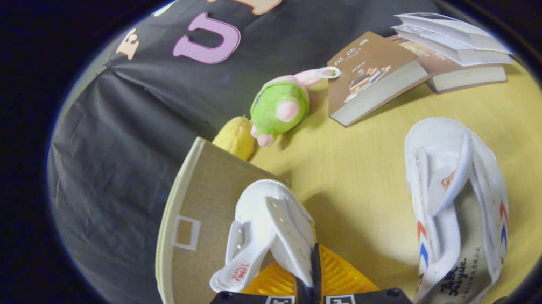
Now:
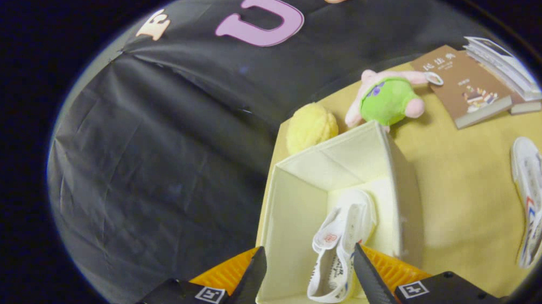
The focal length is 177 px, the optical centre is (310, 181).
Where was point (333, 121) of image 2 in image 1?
[242, 133]
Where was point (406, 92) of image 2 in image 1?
[279, 96]
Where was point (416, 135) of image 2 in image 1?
[304, 140]
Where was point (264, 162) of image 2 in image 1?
hidden
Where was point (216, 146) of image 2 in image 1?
[176, 156]
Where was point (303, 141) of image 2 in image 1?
hidden
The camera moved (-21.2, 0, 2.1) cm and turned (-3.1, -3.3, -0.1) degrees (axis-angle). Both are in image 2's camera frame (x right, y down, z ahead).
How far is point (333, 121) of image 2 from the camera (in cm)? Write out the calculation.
In image 1: (242, 133)
Lens distortion: too large to triangulate
Estimated depth ≈ 41.5 cm
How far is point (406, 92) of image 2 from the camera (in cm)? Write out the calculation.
In image 1: (279, 96)
Lens distortion: too large to triangulate
Estimated depth ≈ 24.6 cm
